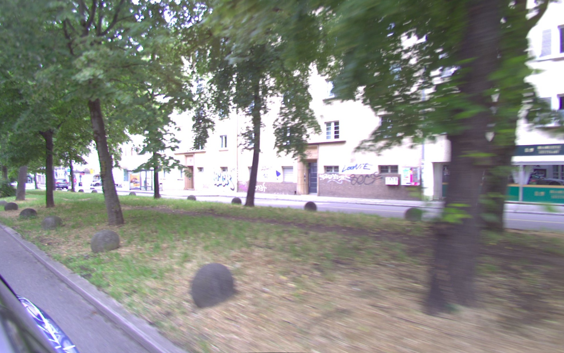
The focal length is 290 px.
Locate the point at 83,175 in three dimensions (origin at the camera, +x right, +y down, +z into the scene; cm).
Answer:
(-3832, 1, 5798)

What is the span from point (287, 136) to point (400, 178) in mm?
11362

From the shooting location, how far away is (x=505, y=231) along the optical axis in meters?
5.94

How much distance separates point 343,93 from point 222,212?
697 centimetres

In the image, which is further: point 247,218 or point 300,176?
point 300,176

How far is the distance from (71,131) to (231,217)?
10.8m

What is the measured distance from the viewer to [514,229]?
6223 millimetres

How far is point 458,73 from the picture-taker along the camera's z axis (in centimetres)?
262

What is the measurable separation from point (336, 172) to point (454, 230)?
14.6 meters

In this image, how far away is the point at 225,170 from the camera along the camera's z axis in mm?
28773

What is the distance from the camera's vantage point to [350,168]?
19529 mm

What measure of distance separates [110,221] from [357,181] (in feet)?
48.4

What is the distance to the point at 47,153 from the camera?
41.0 ft

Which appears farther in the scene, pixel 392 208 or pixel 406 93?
pixel 392 208

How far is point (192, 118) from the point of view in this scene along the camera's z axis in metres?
11.5

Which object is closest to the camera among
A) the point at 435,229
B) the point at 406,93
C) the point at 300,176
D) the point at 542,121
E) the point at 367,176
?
the point at 542,121

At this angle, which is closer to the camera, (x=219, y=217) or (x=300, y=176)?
(x=219, y=217)

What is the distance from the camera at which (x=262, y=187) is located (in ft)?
82.0

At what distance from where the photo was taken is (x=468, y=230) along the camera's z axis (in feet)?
19.6

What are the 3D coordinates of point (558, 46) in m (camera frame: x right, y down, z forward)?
(1.72, -0.76, 1.79)

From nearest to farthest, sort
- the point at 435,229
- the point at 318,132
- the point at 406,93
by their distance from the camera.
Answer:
the point at 406,93, the point at 435,229, the point at 318,132

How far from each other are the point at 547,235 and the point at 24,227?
13.0m

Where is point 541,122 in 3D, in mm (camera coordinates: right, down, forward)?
(2110, -412, 2344)
